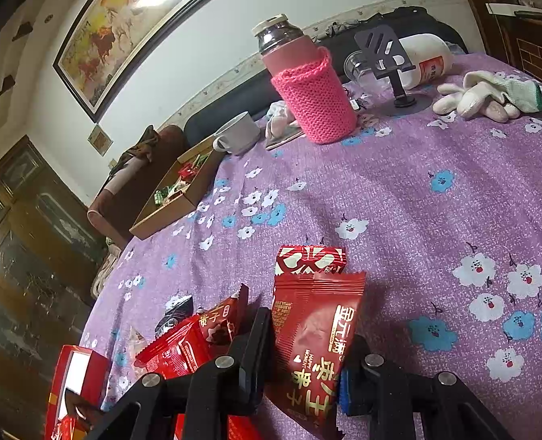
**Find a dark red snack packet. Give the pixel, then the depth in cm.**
<314, 336>, 8 cm

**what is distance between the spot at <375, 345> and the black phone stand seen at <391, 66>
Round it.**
roughly 33 cm

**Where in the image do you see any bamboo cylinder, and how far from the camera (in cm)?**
I can't spot any bamboo cylinder.

